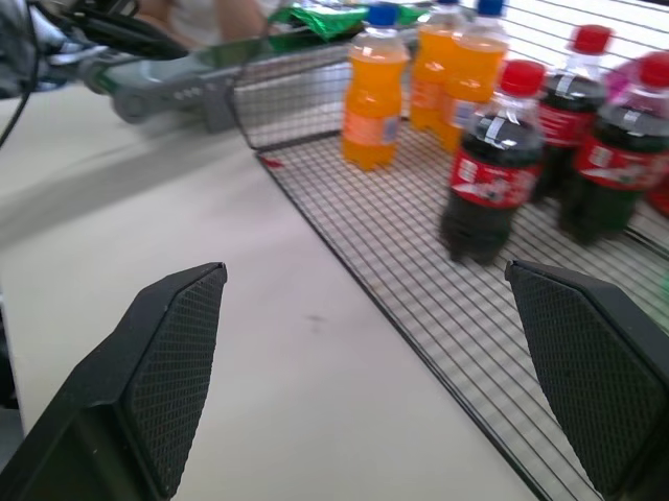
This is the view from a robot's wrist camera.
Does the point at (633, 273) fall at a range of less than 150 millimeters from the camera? no
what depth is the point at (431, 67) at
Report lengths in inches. around 18.5 inches
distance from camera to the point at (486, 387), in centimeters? around 26.9 centimeters
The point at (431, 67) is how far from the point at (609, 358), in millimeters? around 469 millimeters
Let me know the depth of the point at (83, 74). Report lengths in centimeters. around 46.6 centimeters
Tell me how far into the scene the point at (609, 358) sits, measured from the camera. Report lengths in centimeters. around 6.6 centimeters
